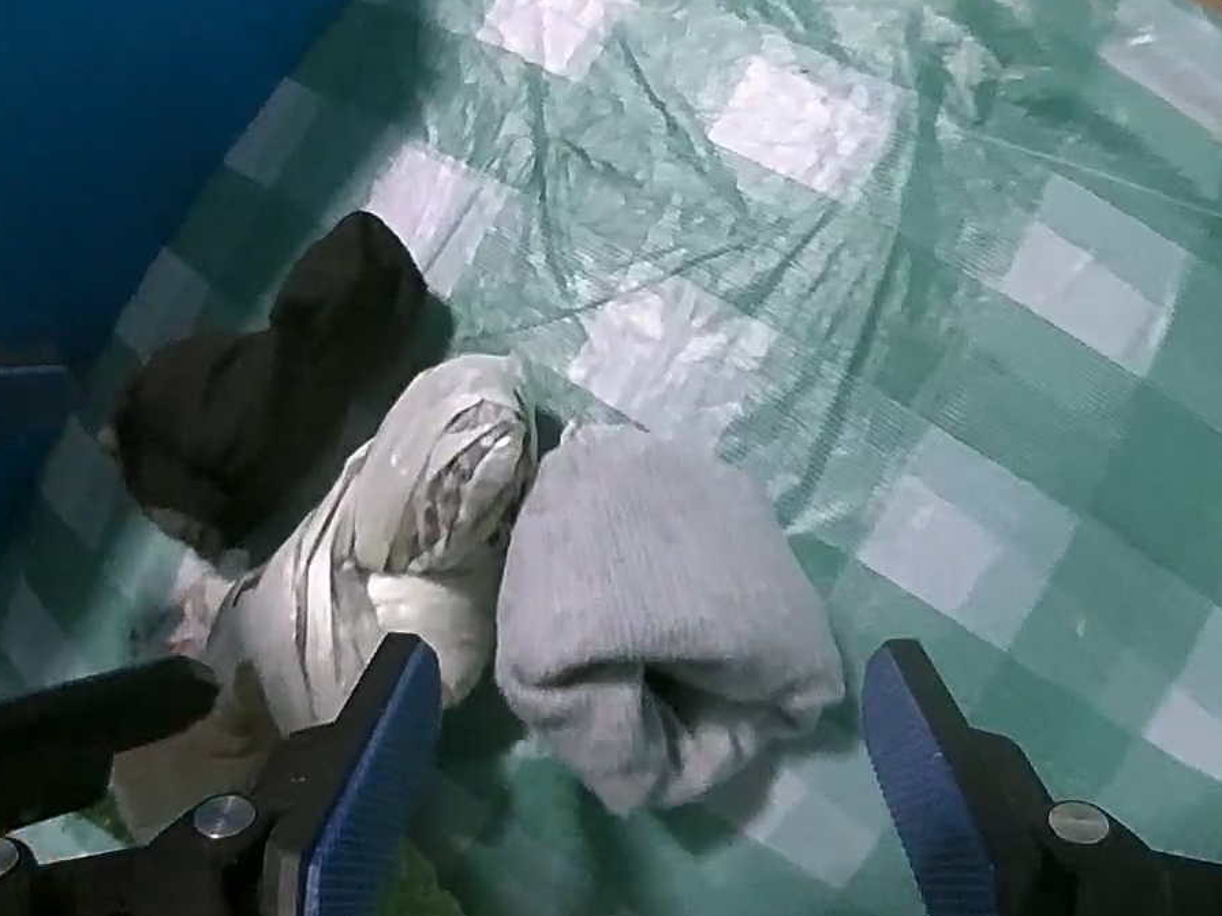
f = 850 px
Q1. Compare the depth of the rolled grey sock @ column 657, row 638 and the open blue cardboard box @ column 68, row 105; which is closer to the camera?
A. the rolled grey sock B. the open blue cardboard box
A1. A

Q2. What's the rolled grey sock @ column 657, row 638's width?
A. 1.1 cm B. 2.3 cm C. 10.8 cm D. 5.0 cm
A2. D

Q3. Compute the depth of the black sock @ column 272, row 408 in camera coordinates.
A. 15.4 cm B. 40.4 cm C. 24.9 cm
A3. A

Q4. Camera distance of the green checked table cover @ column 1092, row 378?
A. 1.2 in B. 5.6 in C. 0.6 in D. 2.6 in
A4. B

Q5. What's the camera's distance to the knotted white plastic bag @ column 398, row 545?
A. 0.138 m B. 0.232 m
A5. A

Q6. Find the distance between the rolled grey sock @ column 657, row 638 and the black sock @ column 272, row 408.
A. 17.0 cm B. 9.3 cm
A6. B

